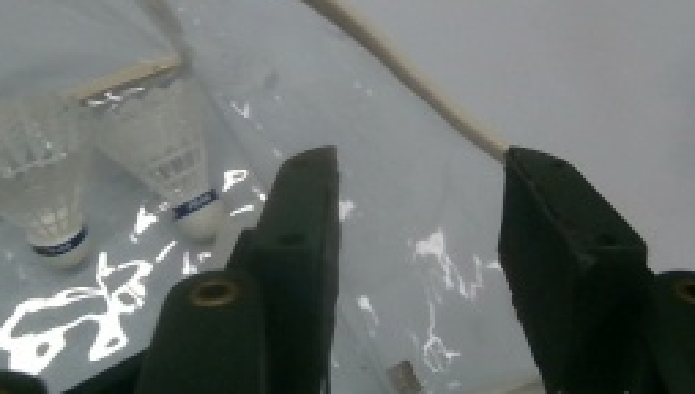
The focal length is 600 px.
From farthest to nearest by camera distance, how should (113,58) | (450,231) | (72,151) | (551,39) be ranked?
(551,39) > (450,231) > (113,58) > (72,151)

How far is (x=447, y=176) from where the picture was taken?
0.39 metres

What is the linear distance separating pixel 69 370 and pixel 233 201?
116 millimetres

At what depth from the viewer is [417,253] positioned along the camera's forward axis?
0.37 metres

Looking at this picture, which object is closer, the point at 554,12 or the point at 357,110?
the point at 357,110

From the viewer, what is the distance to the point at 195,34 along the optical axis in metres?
0.37

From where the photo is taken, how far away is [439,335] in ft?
1.16

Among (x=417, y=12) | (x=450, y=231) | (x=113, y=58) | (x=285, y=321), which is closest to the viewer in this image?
(x=285, y=321)

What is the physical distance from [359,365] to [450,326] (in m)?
0.06

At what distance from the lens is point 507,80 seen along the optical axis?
0.44 metres

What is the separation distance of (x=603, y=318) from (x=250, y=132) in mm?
303

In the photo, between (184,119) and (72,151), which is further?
(184,119)

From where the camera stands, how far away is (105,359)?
294mm

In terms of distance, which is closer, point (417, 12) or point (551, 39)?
point (417, 12)

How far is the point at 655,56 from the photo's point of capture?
19.62 inches

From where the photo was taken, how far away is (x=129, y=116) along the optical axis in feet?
0.92

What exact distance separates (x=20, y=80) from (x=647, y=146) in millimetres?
438

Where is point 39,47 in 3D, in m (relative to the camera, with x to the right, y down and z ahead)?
(-0.175, -0.085, 0.337)

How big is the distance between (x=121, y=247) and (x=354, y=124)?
15.8 centimetres

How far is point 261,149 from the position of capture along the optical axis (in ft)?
1.17

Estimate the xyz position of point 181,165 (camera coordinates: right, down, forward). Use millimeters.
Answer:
(-83, -16, 302)

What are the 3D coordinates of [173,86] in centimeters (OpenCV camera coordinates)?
(-10.3, -6.6, 35.2)

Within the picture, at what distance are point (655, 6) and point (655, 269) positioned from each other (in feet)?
0.82
